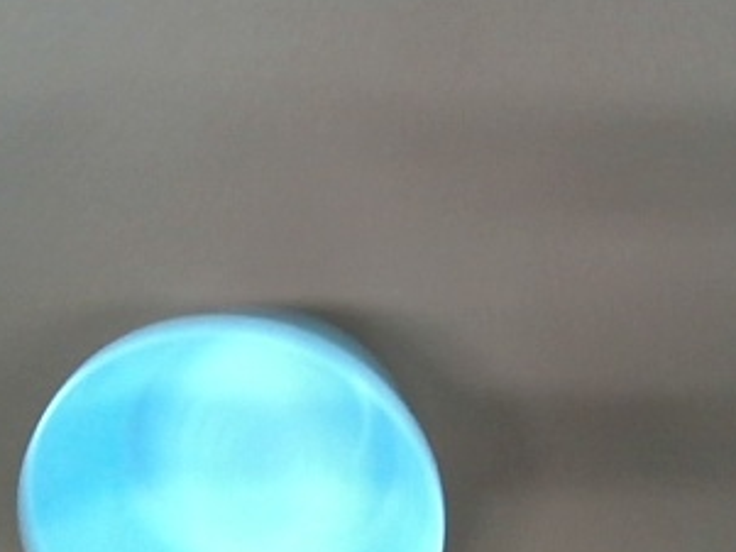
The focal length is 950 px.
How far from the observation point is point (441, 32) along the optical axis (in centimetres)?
26.5

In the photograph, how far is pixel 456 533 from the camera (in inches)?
12.07

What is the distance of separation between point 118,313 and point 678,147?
0.575ft

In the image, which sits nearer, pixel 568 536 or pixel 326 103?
pixel 326 103

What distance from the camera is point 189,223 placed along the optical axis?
287 millimetres

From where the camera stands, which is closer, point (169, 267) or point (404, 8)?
point (404, 8)

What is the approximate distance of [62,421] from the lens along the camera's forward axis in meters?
0.27

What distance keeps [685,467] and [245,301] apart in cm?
14.7

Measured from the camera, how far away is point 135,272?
0.961 feet

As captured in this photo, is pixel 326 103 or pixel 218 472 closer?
pixel 326 103

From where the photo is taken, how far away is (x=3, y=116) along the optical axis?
0.28m

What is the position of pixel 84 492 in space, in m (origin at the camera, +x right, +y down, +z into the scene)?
(-0.086, 0.066, 0.290)

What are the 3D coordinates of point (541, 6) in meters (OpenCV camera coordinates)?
(0.048, -0.074, 0.261)

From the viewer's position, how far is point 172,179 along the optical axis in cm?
28.4

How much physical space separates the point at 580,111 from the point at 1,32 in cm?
16.7

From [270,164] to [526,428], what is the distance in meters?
0.11

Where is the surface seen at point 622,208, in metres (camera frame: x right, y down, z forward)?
(0.074, -0.020, 0.273)

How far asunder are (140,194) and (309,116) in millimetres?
56

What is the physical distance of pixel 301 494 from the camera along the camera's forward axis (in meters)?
0.30

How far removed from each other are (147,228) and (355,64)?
0.261ft

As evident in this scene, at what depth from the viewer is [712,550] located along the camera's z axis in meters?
0.30
